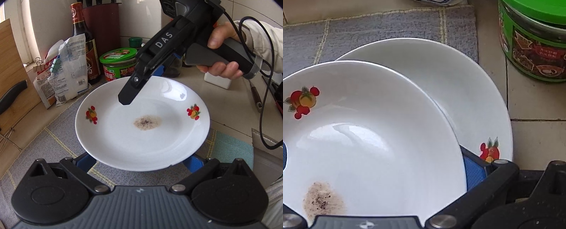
Depth estimate for the green-lidded jar located at (552, 5), please.
a: 14.1 cm b: 20.9 cm
Answer: a
Is the distance from the camera to the held plate located at (362, 135) smaller than the distance from the camera to the grey mat located at (312, 44)?
a: Yes b: No
Answer: a
How far would I have to move to get from the grey mat located at (312, 44) to the green-lidded jar located at (552, 5) in a straight line?
a: 69.7 cm b: 43.3 cm c: 16.7 cm d: 26.8 cm
Answer: d
Tell me by how much point (458, 61) is farther from the camera than point (363, 107).
a: 6.9 cm b: 3.2 cm c: 4.7 cm
Answer: b
